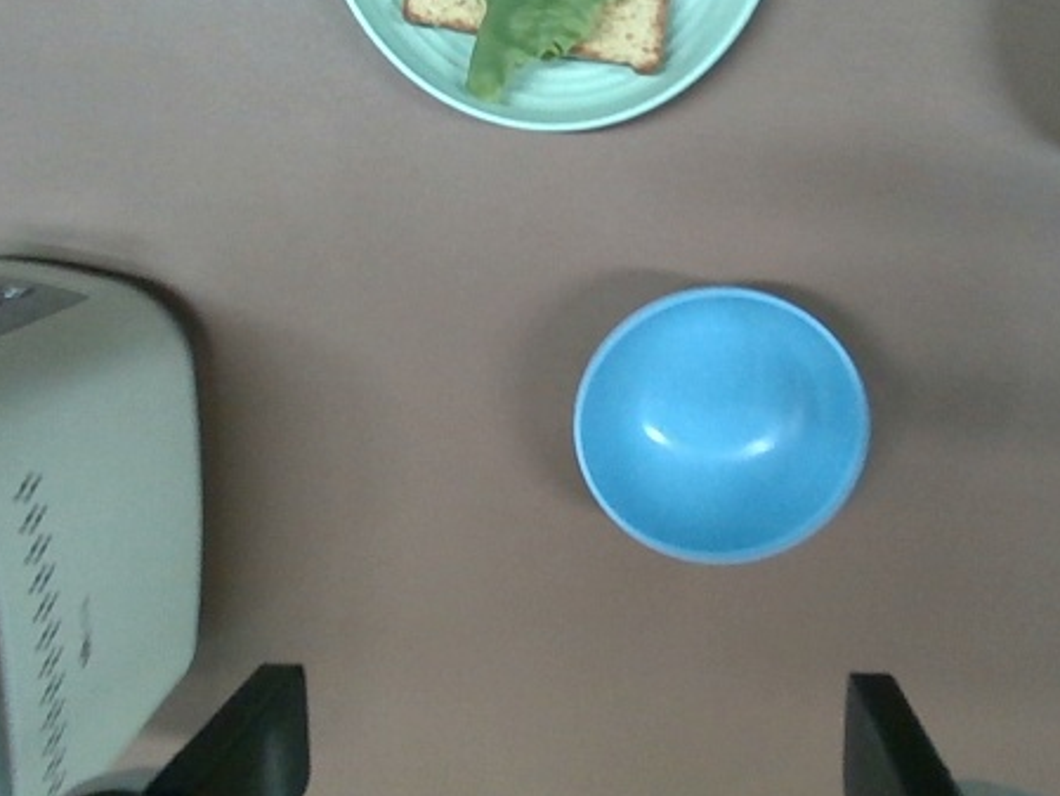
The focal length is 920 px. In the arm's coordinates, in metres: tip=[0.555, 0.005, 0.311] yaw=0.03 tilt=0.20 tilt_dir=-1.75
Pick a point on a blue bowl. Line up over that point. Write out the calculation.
Blue bowl: pixel (718, 402)
Spot straight below the gripper: (638, 338)
Offset right in the picture ≈ 0.039 m
Offset up in the picture ≈ -0.038 m
Picture right, in the arm's axes = (cos(yaw), sin(yaw)) = (cos(0.03), sin(0.03)) = (1.000, 0.030)
Picture up, in the arm's axes = (-sin(yaw), cos(yaw)) = (-0.030, 1.000)
Move = offset right × picture right + offset up × picture up = 0.039 × (1.000, 0.030) + (-0.038) × (-0.030, 1.000) = (0.040, -0.037) m
New position = tip + move = (0.555, 0.005) + (0.040, -0.037) = (0.595, -0.032) m
Distance to move = √(0.040² + (-0.037)²) = 0.054 m
Lined up before moving (within 0.02 m)? 0.054 ≥ 0.02, so no
